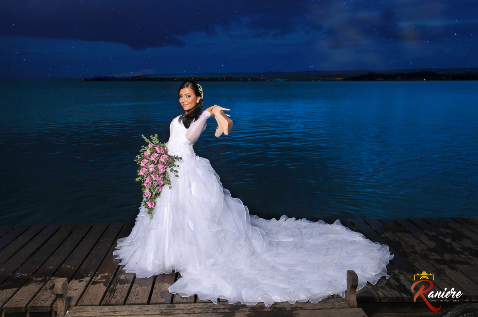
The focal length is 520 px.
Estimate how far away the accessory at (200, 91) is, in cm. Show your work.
Endpoints: (197, 83), (202, 99)
True size ≈ 13.8 cm
Size in the image = √((202 − 197)² + (99 − 83)²) = 17 px
Distance = focal length × true size / size in the image = 520 × 13.8 / 17 = 422.1 cm
